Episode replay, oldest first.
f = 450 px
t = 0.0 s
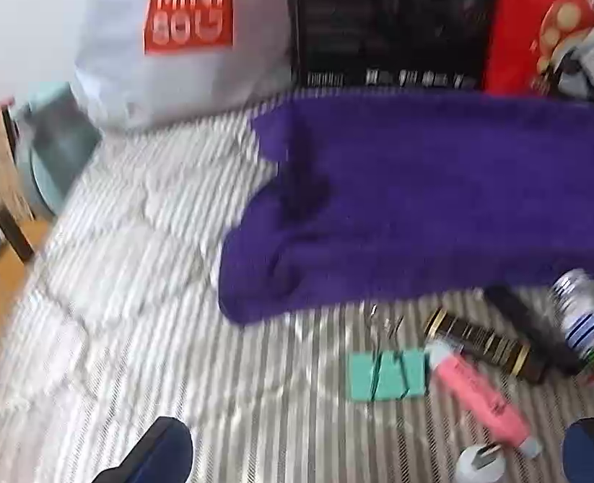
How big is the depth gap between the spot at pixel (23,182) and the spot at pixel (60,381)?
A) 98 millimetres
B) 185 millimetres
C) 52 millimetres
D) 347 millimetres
B) 185 millimetres
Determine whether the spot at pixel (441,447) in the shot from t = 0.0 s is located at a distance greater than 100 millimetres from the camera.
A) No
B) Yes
B) Yes
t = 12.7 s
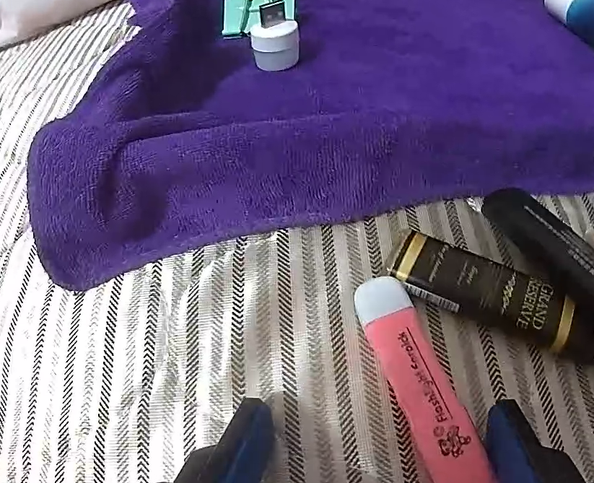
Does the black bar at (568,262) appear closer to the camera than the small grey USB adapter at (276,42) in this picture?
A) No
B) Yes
B) Yes
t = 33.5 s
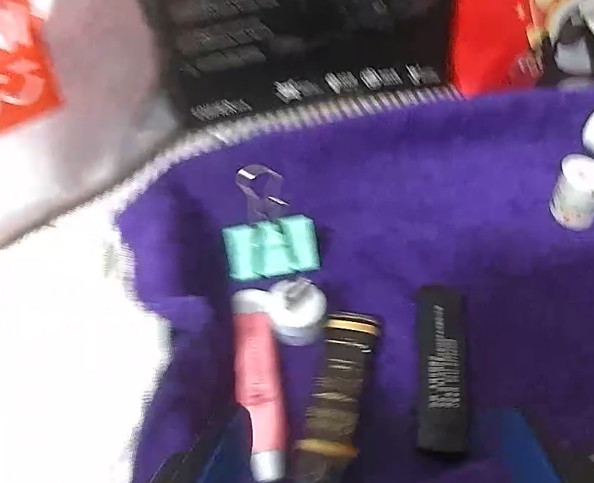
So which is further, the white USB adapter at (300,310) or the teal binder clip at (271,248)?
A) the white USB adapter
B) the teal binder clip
B) the teal binder clip
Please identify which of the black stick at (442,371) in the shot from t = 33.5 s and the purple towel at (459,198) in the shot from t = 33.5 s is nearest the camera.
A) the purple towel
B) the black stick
B) the black stick
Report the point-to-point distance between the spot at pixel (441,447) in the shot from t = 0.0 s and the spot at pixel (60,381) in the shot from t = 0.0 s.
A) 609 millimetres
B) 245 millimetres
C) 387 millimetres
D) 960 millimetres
B) 245 millimetres
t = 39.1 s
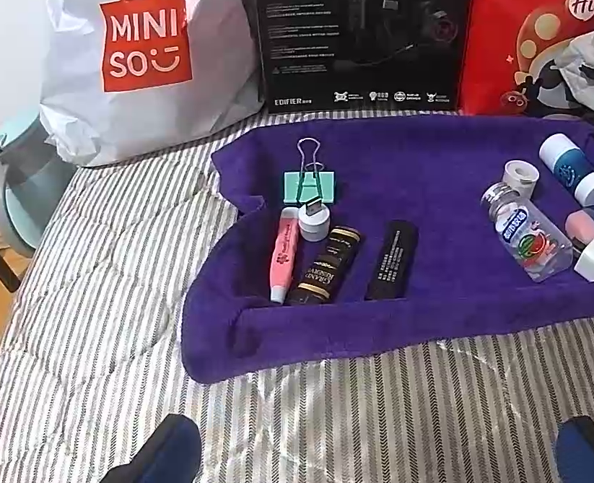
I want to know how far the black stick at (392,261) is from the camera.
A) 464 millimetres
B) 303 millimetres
B) 303 millimetres
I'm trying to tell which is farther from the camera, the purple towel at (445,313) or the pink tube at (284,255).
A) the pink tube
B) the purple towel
A) the pink tube
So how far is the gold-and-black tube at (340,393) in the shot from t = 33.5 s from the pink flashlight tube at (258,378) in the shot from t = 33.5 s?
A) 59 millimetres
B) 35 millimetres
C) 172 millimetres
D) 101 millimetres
B) 35 millimetres
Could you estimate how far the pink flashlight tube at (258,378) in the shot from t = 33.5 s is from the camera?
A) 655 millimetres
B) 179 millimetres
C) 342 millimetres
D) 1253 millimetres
B) 179 millimetres
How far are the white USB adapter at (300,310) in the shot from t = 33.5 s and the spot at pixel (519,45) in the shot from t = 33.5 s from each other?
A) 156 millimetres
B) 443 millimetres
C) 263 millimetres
C) 263 millimetres
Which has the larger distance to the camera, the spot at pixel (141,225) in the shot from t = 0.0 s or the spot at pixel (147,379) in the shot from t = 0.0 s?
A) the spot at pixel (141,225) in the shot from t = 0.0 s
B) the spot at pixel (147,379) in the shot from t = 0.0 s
A) the spot at pixel (141,225) in the shot from t = 0.0 s
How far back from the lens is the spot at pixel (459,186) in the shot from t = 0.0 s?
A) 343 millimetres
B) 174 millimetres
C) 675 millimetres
A) 343 millimetres
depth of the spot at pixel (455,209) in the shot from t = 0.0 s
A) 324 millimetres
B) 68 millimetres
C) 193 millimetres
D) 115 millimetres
A) 324 millimetres
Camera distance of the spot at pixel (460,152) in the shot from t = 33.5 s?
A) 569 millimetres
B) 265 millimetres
B) 265 millimetres
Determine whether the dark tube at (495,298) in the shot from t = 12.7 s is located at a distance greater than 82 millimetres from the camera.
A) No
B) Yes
B) Yes
